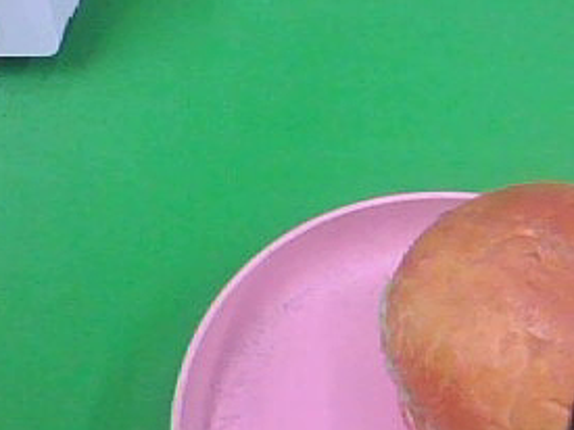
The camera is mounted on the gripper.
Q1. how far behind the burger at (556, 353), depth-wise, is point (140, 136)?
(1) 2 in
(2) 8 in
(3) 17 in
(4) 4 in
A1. (2)

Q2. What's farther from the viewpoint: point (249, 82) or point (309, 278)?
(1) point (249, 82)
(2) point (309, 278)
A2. (1)

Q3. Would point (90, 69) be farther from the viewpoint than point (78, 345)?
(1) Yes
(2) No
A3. (1)

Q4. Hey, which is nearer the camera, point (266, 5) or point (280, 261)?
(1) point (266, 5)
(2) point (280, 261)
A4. (2)

